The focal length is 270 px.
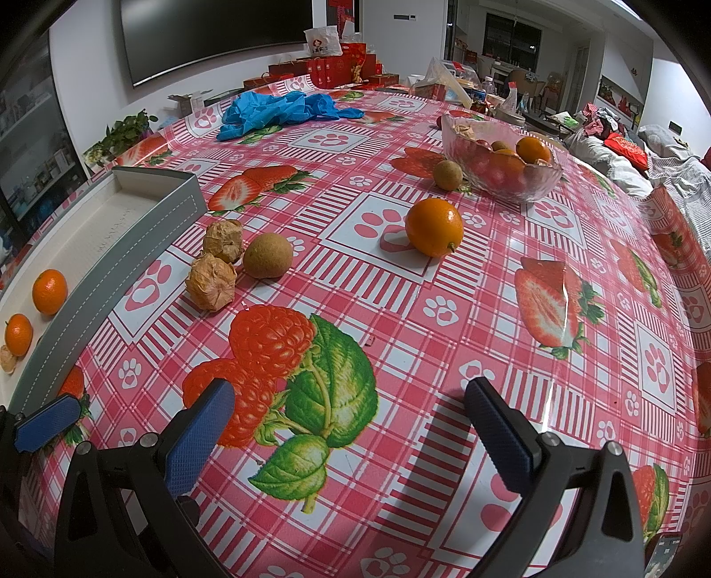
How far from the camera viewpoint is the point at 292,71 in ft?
4.379

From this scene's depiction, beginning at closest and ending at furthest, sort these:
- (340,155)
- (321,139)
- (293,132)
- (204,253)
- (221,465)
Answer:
(221,465), (204,253), (340,155), (321,139), (293,132)

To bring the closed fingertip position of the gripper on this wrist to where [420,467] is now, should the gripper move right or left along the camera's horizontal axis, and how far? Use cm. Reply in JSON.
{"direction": "right", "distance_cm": 2.8}

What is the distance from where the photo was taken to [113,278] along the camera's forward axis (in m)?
0.131

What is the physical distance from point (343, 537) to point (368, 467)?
0.104ft

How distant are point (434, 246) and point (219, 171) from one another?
231 mm

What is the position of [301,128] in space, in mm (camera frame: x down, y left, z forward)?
(-231, 62, 303)

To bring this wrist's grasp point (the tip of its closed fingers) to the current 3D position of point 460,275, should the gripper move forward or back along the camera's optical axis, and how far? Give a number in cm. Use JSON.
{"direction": "forward", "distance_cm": 2.2}

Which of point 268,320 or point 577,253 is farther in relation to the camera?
point 577,253

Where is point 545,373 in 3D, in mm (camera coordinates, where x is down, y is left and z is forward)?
(36, -103, 112)

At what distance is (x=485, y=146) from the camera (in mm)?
162

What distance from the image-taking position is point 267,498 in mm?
85

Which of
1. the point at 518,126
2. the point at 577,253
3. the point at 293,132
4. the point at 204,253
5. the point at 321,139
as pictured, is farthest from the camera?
the point at 518,126

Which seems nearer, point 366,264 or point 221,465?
point 221,465

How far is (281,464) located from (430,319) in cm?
9.7

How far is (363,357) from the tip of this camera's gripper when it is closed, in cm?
1.5

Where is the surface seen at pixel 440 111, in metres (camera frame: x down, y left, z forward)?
(-0.337, -0.162, 0.373)

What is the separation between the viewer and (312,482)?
90 millimetres

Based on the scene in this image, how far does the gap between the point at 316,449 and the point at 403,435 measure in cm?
3.5

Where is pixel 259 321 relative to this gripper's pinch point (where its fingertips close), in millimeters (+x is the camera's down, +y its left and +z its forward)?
(-28, 46, 4)

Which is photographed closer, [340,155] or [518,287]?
[518,287]

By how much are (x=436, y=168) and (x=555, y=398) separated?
18.9 centimetres

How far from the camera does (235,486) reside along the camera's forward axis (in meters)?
0.087

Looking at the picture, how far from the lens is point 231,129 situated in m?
0.312

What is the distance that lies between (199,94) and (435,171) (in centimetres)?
190.0

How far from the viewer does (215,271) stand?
12.4 centimetres

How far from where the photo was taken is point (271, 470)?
0.302 ft
